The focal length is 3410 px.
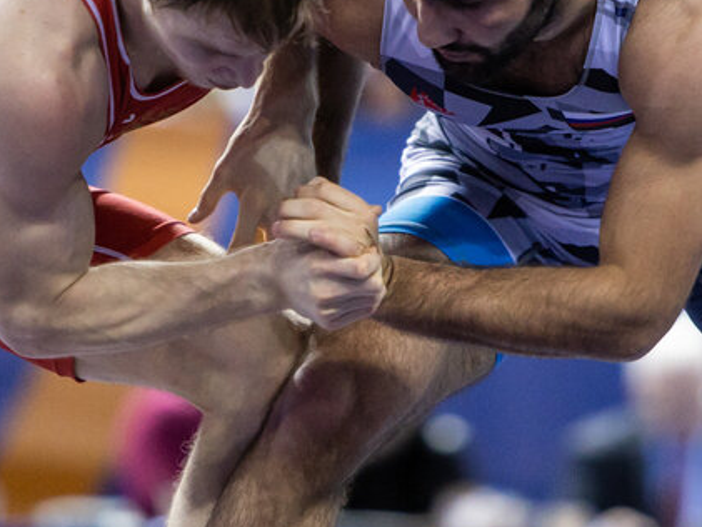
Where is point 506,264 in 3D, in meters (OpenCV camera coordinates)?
(0.32, 0.00, 7.06)

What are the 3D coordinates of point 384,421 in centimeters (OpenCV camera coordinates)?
(6, 31, 666)

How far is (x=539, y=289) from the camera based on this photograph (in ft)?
20.6

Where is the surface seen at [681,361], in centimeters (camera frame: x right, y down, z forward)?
(110, 33, 1142)

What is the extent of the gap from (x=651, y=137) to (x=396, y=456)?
5.58m

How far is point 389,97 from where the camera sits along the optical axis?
14051 millimetres

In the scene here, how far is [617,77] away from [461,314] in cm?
52

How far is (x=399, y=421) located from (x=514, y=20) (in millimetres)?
1150

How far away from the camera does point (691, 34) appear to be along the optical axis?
6.08 meters

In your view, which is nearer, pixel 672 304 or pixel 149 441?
pixel 672 304

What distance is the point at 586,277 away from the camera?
622cm

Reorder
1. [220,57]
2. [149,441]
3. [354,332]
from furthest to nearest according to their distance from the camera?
[149,441] → [354,332] → [220,57]

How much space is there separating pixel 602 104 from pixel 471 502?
508cm

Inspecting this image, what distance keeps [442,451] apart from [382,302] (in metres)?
5.54

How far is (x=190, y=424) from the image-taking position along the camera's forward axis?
11.0 metres

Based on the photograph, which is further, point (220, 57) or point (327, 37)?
point (327, 37)

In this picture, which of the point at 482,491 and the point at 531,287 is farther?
the point at 482,491

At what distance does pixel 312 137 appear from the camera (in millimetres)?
7223

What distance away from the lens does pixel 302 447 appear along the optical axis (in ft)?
21.6

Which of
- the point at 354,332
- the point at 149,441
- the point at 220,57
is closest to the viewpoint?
the point at 220,57

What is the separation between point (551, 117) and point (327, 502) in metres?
0.87

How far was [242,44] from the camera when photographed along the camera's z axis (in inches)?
210

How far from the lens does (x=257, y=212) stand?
668 cm
